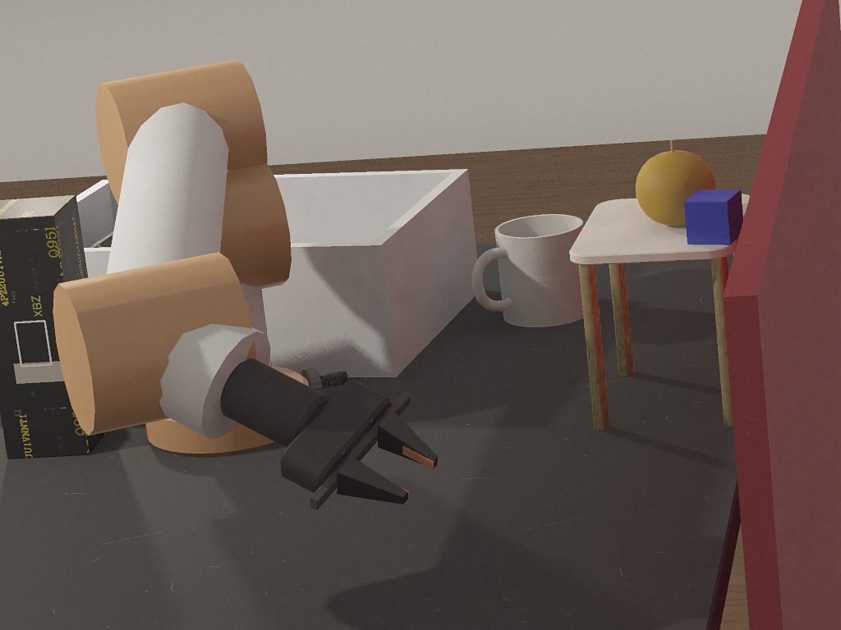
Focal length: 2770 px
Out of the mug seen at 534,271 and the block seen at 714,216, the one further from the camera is the mug.
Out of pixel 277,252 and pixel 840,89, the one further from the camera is pixel 840,89.
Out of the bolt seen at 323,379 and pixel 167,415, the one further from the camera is the bolt seen at 323,379.
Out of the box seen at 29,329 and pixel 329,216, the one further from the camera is pixel 329,216.
